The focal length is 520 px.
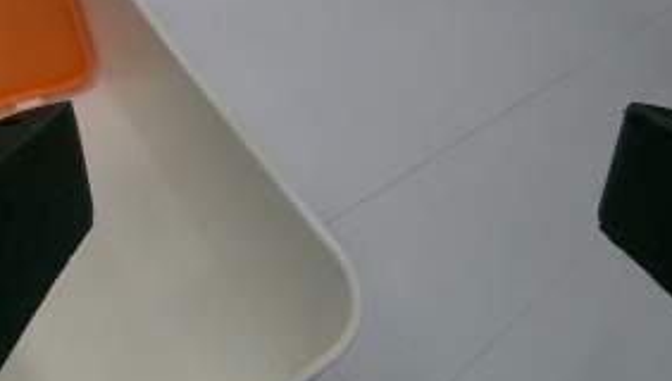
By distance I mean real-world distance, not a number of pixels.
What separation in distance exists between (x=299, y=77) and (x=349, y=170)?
7.7 cm

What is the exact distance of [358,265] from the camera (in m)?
0.254

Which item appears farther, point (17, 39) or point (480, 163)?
point (480, 163)

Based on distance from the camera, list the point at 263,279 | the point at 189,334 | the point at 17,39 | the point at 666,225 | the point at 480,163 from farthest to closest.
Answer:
the point at 480,163, the point at 17,39, the point at 189,334, the point at 263,279, the point at 666,225

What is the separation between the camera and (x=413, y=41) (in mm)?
366

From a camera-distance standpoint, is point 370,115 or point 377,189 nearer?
point 377,189

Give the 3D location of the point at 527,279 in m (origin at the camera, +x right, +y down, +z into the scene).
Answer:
(0.096, 0.045, 0.268)

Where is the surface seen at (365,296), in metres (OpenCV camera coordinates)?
(0.014, 0.049, 0.245)

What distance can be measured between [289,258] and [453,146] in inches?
6.88

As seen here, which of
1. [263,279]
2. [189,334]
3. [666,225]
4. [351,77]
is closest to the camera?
[666,225]

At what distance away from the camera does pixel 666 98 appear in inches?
15.02

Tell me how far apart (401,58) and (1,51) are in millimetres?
239

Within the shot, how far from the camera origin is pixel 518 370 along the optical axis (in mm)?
238

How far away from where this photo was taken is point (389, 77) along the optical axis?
0.340 metres

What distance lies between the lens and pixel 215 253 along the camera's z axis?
0.234 m

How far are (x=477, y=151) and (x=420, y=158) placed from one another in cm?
3.9

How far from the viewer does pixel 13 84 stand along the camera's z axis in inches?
10.34

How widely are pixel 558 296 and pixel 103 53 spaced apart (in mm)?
264

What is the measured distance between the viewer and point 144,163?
26.0cm

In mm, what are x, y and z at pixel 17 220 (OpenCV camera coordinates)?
(-43, 4, 68)

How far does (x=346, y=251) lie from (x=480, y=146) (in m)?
0.117

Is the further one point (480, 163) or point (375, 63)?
point (375, 63)

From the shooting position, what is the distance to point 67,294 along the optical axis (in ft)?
0.712
